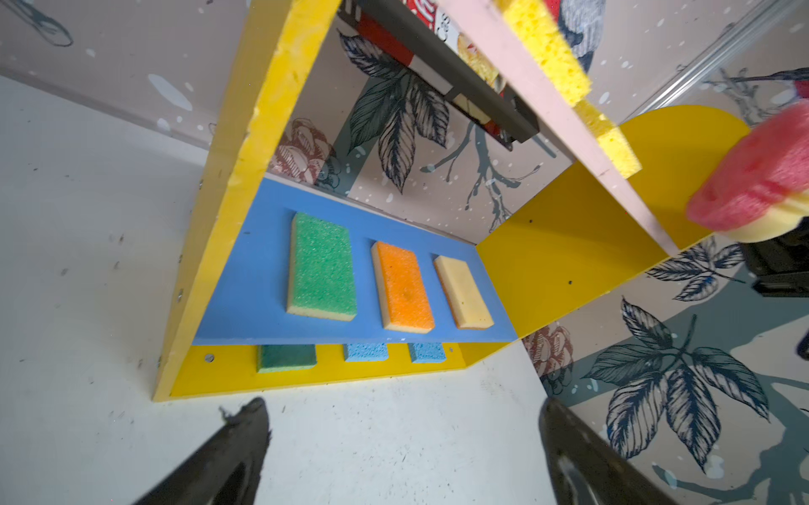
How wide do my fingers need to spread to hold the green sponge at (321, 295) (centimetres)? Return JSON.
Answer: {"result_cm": 7.0}
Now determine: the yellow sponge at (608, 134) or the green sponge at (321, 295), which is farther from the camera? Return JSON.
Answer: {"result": "green sponge"}
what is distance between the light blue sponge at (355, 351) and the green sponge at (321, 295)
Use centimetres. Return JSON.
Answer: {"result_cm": 18.1}
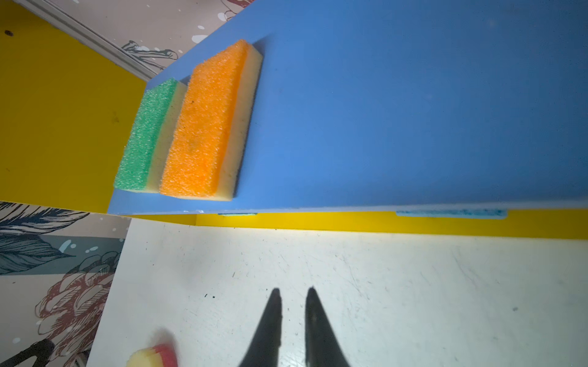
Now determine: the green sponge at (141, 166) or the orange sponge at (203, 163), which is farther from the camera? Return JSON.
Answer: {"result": "green sponge"}
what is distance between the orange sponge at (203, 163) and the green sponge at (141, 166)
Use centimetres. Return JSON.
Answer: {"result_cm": 10.4}
